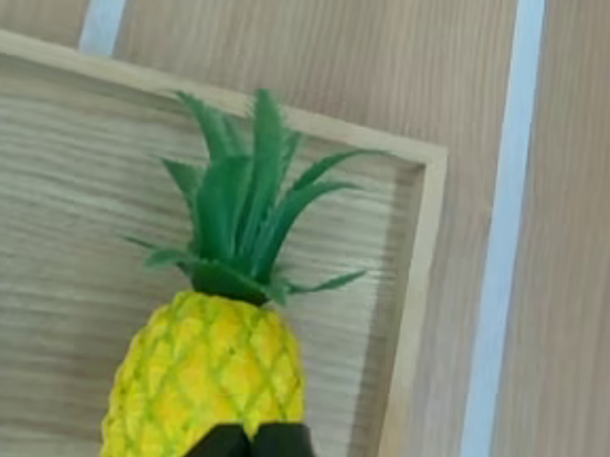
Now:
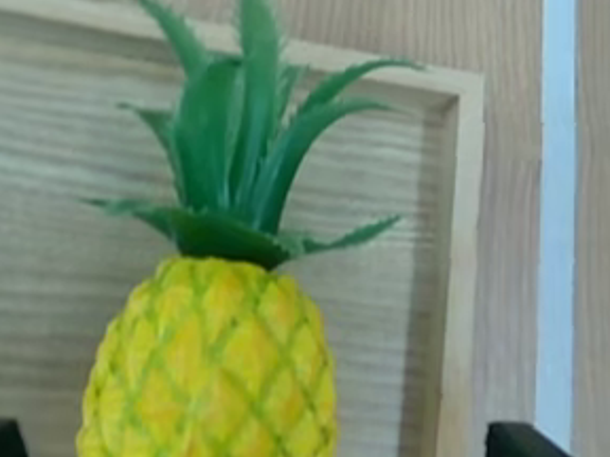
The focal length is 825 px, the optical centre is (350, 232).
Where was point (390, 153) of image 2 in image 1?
[366, 204]
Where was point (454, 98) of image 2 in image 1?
[422, 165]
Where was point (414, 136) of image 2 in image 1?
[387, 192]
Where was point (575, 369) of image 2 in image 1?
[500, 390]
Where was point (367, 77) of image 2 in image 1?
[353, 144]
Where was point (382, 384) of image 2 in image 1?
[342, 392]
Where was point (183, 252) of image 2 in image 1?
[195, 289]
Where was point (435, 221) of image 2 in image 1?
[397, 263]
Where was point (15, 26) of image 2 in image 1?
[70, 79]
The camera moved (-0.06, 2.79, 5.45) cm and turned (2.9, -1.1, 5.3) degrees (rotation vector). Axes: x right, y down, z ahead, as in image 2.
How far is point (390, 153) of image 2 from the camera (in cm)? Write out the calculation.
Match in image 1: (366, 204)
Lens distortion: small
Corrected for the turn = (366, 204) rotated by (-2.9, 1.1, -5.3) degrees = (381, 244)
Parallax in y = 244 - 153 = 91 px
Pixels from centre = 244 - 232 = 12 px
Depth = (focal length × move down - pixels from centre × move ahead) / parallax = (825 × 2.79 - 12 × 5.45) / 91 = (2301.75 - 65.4) / 91 = 2236.35 / 91 = 24.6 cm
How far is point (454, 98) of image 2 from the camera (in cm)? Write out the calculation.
Match in image 1: (422, 165)
Lens distortion: small
Corrected for the turn = (422, 165) rotated by (-2.9, 1.1, -5.3) degrees = (433, 200)
Parallax in y = 200 - 98 = 102 px
Pixels from centre = 200 - 232 = -32 px
Depth = (focal length × move down - pixels from centre × move ahead) / parallax = (825 × 2.79 - (-32) × 5.45) / 102 = (2301.75 - (-174.4)) / 102 = 2476.15 / 102 = 24.3 cm
